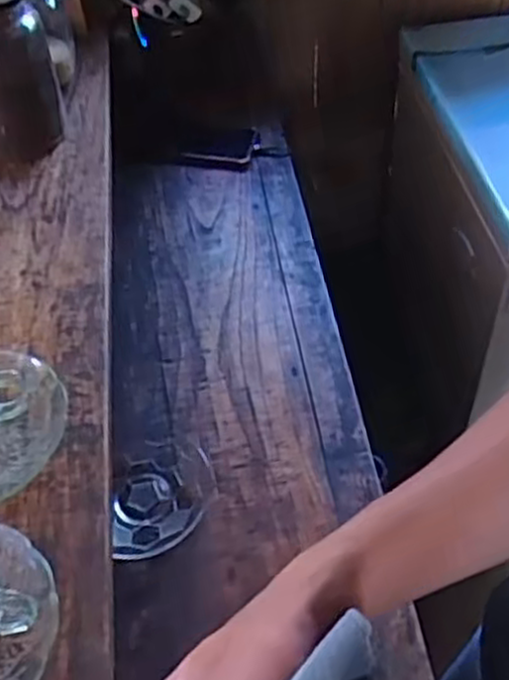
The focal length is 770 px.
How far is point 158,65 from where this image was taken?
114.2cm

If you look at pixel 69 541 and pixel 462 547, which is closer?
pixel 462 547

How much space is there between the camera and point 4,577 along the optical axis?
496mm

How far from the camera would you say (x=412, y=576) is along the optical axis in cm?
43.0

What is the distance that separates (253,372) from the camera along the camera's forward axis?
30.83 inches

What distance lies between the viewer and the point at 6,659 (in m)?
0.478

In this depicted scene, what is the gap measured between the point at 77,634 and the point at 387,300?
810mm

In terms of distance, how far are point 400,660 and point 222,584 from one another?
0.154 m

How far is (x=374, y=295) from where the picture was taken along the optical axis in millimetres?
1203

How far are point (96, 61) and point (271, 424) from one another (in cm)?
47.2

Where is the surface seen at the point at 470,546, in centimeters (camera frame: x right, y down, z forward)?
(12.3, 11.6, 43.8)

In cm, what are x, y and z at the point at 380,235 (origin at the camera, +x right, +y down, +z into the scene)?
(19.8, -16.4, 118.8)

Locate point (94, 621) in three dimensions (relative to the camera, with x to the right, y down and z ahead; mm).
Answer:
(-98, 172, 496)

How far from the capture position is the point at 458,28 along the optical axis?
1.248 meters

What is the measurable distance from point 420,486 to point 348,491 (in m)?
0.258

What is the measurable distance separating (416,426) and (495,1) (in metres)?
0.752

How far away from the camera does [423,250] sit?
1.182 m

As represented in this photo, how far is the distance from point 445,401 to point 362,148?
0.550 metres

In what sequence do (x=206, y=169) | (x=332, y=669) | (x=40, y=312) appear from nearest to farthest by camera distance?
(x=332, y=669) < (x=40, y=312) < (x=206, y=169)

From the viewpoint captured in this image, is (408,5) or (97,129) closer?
(97,129)

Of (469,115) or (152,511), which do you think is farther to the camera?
(469,115)

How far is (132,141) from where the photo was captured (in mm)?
1227

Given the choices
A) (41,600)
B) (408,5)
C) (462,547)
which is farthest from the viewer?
(408,5)
